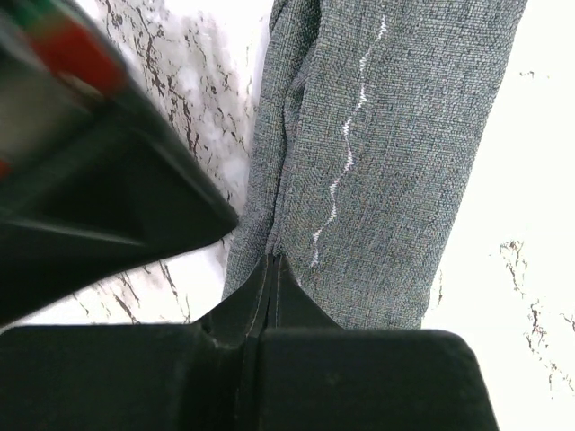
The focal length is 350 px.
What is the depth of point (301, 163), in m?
0.147
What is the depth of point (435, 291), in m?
0.171
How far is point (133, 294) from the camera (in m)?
0.170
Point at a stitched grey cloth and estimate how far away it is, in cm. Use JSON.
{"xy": [380, 89], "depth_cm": 14.2}
